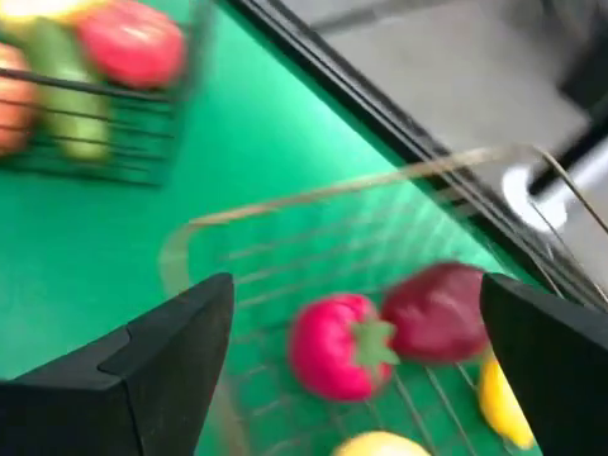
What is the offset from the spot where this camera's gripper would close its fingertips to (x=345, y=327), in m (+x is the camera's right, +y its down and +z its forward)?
(0.009, 0.043, 0.144)

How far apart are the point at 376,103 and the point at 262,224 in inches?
8.21

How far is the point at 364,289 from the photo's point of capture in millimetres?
347

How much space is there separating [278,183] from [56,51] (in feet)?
0.693

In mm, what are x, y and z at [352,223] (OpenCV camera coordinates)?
(46, -4, 381)

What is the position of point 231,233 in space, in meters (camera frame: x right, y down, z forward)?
(-0.060, 0.005, 0.347)

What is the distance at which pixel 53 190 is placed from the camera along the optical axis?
332mm

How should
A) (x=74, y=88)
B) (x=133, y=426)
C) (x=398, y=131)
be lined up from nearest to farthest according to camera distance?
(x=133, y=426) → (x=74, y=88) → (x=398, y=131)

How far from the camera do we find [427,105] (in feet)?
6.448

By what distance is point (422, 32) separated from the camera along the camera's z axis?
234.0 centimetres

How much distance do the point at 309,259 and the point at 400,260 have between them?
0.086 m

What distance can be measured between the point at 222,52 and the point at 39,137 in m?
0.210

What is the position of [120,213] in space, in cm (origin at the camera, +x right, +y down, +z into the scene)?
(-14.5, -1.2, 33.5)

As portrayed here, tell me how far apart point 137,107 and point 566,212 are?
6.350ft

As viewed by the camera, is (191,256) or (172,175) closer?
(191,256)

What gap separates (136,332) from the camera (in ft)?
0.244

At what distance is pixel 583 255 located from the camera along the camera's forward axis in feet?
5.469

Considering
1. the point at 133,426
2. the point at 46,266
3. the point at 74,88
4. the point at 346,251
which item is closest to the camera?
the point at 133,426

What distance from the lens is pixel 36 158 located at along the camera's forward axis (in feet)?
1.124

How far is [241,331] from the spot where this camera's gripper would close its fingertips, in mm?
216

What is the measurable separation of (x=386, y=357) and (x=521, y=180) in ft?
5.933

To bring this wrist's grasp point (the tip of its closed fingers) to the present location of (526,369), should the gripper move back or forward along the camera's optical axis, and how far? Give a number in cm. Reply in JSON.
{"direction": "back", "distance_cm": 2.3}

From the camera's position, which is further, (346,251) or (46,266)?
(346,251)

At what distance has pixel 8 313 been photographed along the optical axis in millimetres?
279

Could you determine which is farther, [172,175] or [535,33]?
[535,33]

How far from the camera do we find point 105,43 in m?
0.357

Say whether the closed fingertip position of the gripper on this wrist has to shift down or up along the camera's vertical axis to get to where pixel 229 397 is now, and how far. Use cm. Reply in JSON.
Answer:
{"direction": "down", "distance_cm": 9.6}
